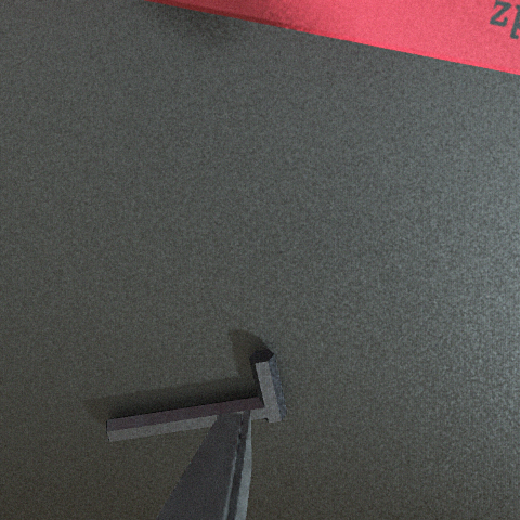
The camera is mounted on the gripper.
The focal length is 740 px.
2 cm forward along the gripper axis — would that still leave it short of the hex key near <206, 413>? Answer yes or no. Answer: yes
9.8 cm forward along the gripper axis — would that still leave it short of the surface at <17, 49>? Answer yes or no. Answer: no
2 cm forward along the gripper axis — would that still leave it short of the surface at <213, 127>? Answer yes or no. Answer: yes
